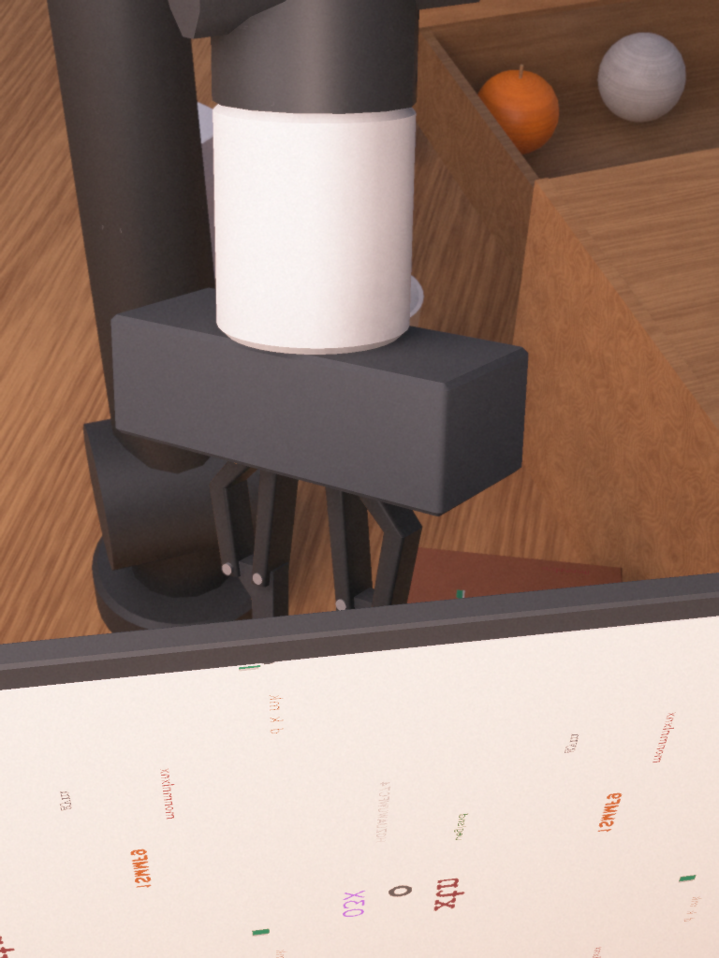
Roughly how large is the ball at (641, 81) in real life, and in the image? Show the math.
Physical size ≈ 6.6 cm
Opposite edges: (641, 33), (641, 122)
Size in pixels = 122 - 33 = 89 px
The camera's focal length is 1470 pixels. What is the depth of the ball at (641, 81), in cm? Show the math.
Distance = focal length * physical size / size in pixels = 1470 * 6.6 / 89 = 109.0 cm
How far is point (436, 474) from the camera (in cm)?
47.7
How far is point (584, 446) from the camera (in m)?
0.941
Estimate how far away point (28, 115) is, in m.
1.345
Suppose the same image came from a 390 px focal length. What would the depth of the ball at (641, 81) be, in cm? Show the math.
Distance = focal length * physical size / size in pixels = 390 * 6.6 / 89 = 28.9 cm
